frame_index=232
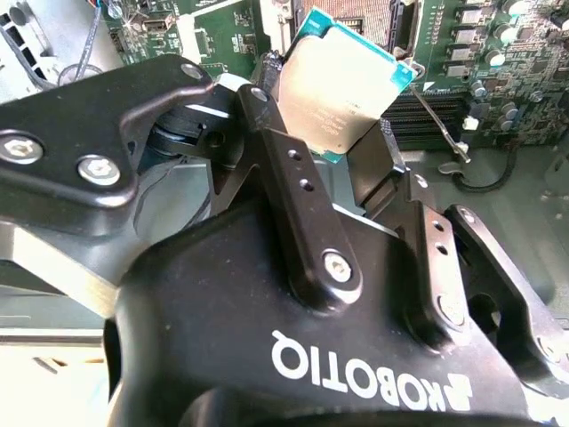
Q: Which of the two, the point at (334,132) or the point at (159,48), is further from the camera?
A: the point at (159,48)
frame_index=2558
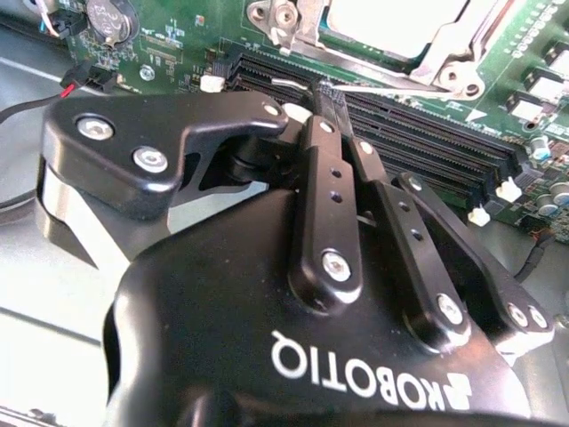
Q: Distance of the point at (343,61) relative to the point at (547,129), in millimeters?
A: 93 millimetres
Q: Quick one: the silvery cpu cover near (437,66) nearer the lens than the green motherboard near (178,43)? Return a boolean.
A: true
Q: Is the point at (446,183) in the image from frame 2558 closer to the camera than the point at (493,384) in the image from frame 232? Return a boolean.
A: false
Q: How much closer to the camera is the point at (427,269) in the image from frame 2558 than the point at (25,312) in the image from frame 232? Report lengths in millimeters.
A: 139 millimetres
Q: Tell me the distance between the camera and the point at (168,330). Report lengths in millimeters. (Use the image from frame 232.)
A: 48 millimetres
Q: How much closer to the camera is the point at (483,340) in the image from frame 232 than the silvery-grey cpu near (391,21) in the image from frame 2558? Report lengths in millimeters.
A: 52 millimetres
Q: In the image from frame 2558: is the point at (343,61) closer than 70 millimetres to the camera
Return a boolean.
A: false
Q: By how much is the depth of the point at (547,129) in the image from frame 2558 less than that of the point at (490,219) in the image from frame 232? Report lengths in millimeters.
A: 75 millimetres
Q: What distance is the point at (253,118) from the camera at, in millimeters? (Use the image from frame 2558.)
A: 97 millimetres
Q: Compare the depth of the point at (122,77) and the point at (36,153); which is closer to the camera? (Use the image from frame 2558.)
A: the point at (36,153)
